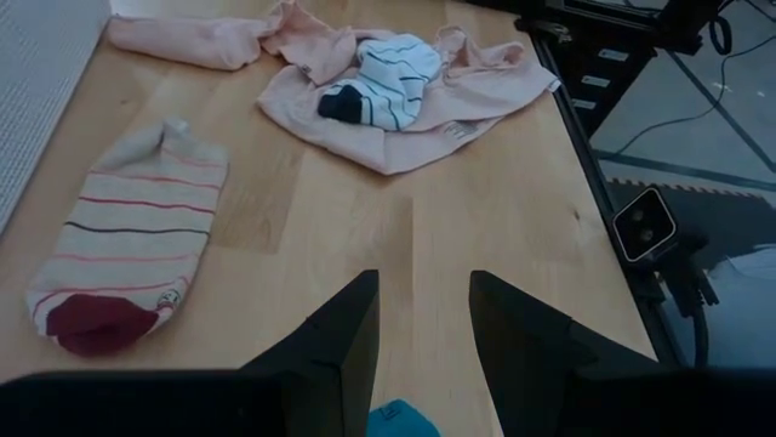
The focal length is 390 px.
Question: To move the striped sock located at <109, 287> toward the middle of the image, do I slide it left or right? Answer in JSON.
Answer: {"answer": "right"}

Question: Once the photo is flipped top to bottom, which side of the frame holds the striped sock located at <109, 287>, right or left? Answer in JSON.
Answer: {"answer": "left"}

